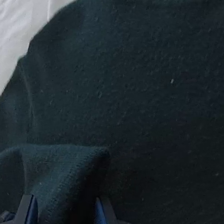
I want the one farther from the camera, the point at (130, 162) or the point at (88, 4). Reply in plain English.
Looks like the point at (88, 4).
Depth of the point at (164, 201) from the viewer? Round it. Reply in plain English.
12 centimetres from the camera.
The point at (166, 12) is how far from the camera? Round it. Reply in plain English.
The depth is 14 centimetres.
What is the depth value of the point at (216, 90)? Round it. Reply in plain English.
Around 12 centimetres.
